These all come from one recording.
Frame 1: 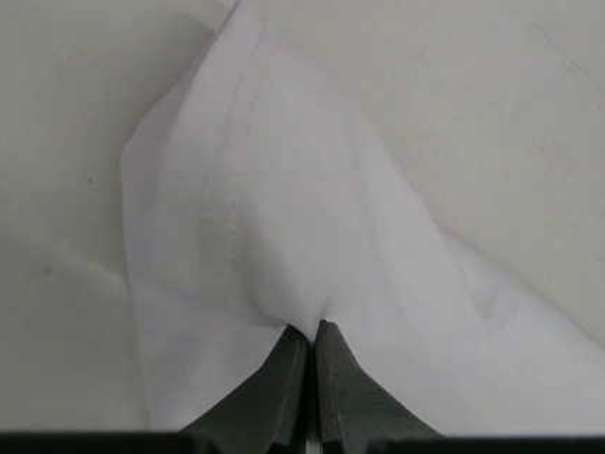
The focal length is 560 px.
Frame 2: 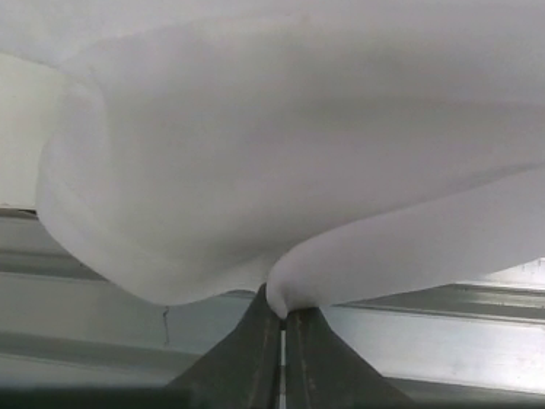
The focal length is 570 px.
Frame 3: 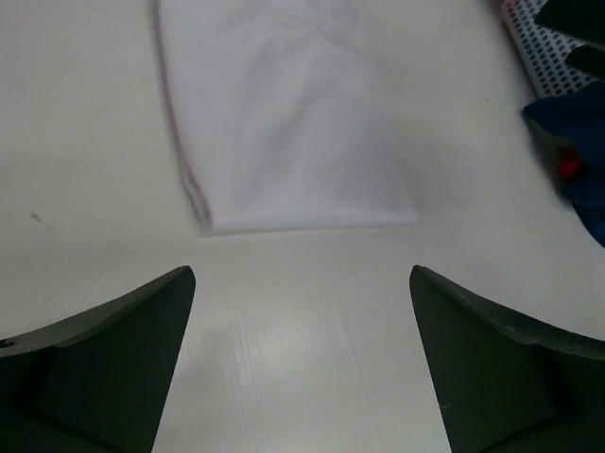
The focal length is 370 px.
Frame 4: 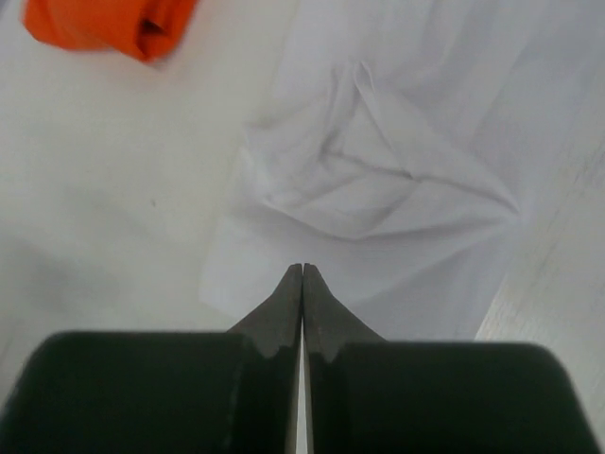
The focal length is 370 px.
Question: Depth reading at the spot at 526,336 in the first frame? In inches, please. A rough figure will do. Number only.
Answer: 10

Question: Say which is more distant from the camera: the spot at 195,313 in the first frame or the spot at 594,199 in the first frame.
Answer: spot at 594,199 in the first frame

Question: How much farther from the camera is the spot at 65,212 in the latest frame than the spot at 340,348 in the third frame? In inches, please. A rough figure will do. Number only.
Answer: 3

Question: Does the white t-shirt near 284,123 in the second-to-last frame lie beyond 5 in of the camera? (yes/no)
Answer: yes

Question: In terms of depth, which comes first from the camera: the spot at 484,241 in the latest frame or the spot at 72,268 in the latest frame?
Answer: spot at 484,241 in the latest frame

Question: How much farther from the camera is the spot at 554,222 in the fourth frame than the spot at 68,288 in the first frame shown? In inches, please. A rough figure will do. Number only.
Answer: 3

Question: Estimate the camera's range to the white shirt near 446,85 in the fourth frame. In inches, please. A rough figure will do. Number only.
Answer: 11

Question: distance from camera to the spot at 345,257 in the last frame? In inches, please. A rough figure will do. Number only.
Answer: 11

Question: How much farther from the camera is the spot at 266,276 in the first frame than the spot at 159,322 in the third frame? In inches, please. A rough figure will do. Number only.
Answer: 3

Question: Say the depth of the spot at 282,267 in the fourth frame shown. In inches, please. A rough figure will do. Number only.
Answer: 12

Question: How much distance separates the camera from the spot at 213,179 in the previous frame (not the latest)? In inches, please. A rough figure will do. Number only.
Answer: 10

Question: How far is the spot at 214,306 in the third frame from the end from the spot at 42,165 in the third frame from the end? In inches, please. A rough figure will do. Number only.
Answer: 3

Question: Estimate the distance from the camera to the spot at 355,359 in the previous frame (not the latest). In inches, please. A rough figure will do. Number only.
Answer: 11

